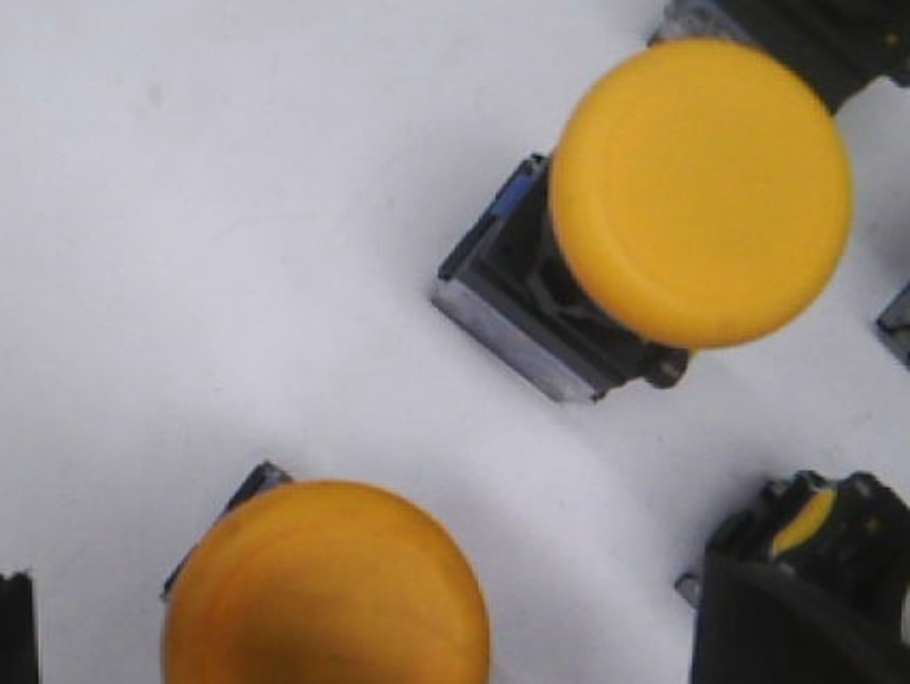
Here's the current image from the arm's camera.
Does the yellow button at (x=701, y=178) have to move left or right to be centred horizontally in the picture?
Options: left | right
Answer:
left
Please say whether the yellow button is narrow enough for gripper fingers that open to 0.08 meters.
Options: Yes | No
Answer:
Yes
